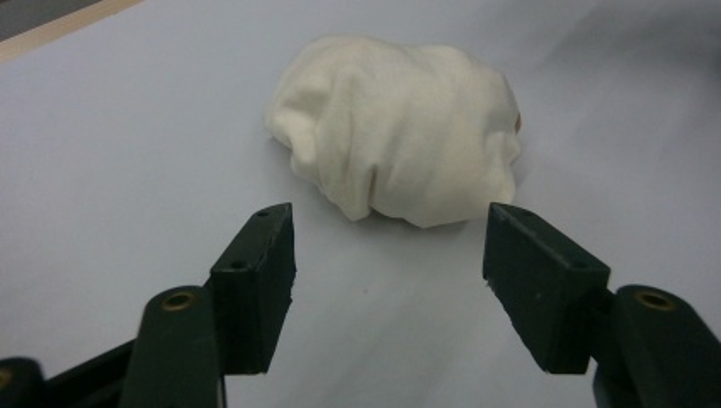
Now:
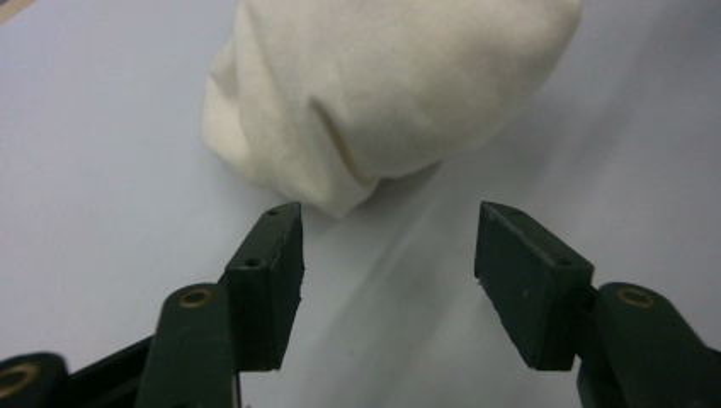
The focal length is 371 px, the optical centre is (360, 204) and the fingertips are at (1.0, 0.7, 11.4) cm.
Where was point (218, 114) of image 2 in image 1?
[286, 117]
